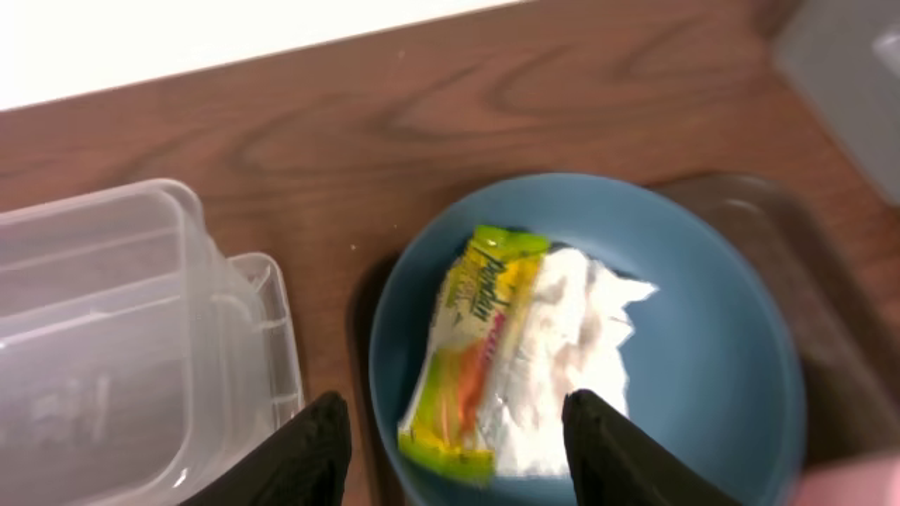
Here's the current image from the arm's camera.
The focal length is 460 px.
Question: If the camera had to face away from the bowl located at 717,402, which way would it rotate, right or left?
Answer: Left.

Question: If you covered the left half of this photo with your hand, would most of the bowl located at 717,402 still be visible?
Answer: Yes.

